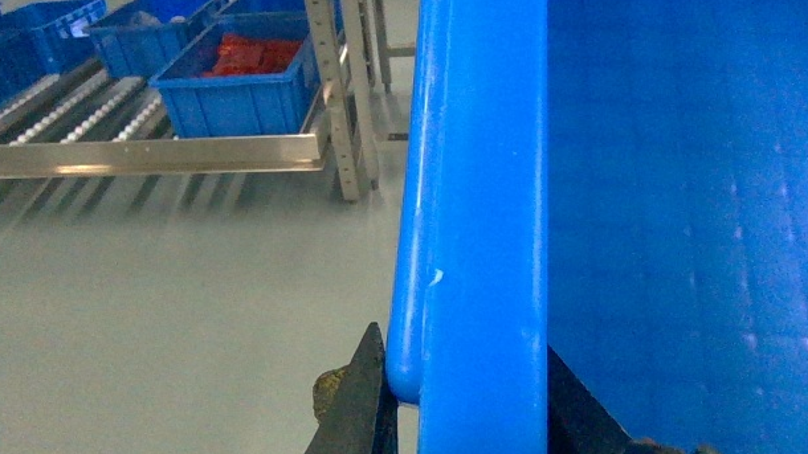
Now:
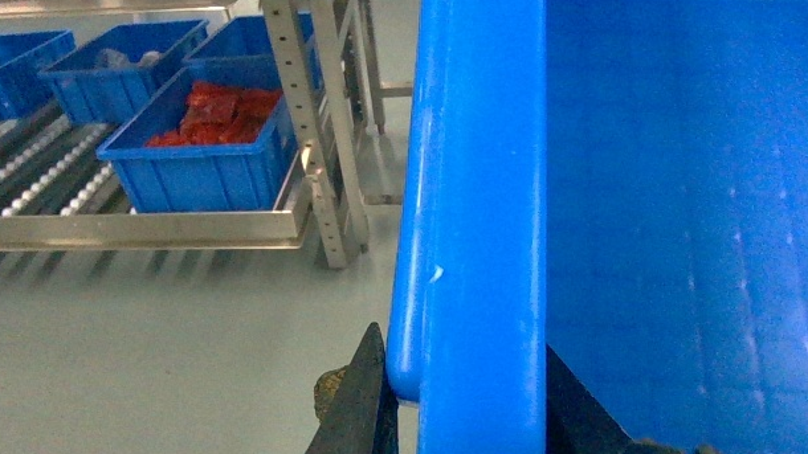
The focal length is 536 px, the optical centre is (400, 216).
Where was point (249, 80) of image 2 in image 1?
[273, 32]
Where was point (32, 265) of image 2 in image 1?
[75, 202]
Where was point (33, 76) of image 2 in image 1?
[73, 35]
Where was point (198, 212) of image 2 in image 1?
[233, 137]
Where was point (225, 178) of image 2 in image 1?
[258, 104]
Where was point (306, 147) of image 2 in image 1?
[328, 81]
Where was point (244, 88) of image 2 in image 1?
[268, 39]
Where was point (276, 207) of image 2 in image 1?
[302, 131]
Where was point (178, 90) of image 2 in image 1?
[208, 42]
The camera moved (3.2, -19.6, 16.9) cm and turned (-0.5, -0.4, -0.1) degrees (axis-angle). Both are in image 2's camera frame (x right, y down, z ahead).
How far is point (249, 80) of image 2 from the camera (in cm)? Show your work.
Match in image 1: (273, 32)
Lens distortion: small
Without the rotation = (273, 32) rotated by (0.5, 0.4, 0.1) degrees = (277, 27)
Disparity in y = 27 - 80 = -53 px
Pixels from centre = 27 - 216 = -189 px
Depth = (focal length × move down - pixels from centre × move ahead) / disparity = (536 × (-19.6) - (-189) × 16.9) / (-53) = (-10505.6 - (-3194.1)) / (-53) = -7311.5 / (-53) = 138.0 cm
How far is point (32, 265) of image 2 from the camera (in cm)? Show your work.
Match in image 1: (75, 202)
Lens distortion: small
Without the rotation = (75, 202) rotated by (0.5, 0.4, 0.1) degrees = (80, 197)
Disparity in y = 197 - 265 = -68 px
Pixels from centre = 197 - 216 = -19 px
Depth = (focal length × move down - pixels from centre × move ahead) / disparity = (536 × (-19.6) - (-19) × 16.9) / (-68) = (-10505.6 - (-321.1)) / (-68) = -10184.5 / (-68) = 149.8 cm
